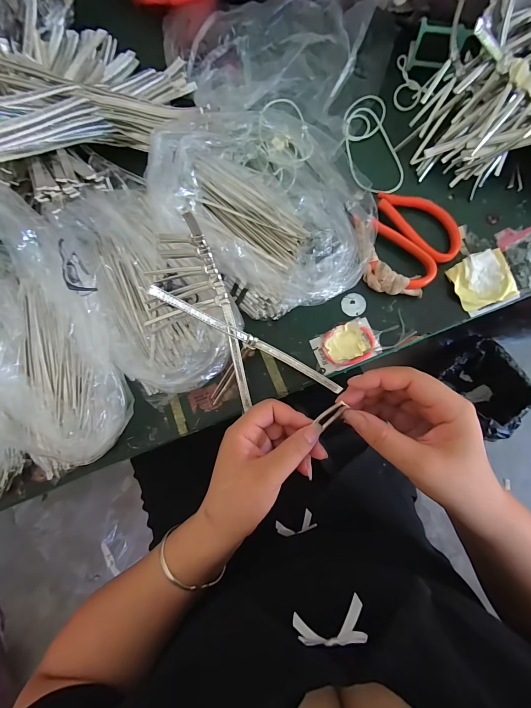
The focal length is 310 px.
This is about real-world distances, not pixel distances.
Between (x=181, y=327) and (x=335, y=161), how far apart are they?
0.241 metres

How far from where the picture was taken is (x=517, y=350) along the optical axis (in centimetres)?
94.2

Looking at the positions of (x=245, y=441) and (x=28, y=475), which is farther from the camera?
(x=28, y=475)

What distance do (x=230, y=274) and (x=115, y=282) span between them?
0.403 ft

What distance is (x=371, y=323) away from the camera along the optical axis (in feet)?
1.032

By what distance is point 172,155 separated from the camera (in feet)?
0.928

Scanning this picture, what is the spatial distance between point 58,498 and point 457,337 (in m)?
1.333

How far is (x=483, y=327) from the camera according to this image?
0.838 metres

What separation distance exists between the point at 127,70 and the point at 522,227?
0.470 m

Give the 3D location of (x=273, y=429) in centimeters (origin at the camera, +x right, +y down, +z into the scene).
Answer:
(0.7, 7.1, 28.3)

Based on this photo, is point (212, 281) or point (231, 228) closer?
point (212, 281)

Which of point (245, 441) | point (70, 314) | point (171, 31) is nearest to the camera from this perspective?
point (245, 441)

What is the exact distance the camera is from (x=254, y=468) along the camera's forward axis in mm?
243

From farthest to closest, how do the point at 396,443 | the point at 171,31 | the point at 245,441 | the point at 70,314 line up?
the point at 171,31, the point at 70,314, the point at 245,441, the point at 396,443

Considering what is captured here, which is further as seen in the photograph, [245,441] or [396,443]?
[245,441]

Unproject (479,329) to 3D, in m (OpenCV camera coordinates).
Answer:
(0.591, -0.065, 0.849)

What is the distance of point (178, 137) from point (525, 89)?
0.310 metres

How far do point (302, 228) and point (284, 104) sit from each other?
0.156 meters

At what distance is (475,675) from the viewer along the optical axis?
0.480 feet

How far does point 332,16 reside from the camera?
31.2 centimetres

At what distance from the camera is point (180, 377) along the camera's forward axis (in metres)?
0.280

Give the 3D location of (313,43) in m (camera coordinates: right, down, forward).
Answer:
(0.048, -0.310, 0.313)

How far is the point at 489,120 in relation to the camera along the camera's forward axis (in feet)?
0.944
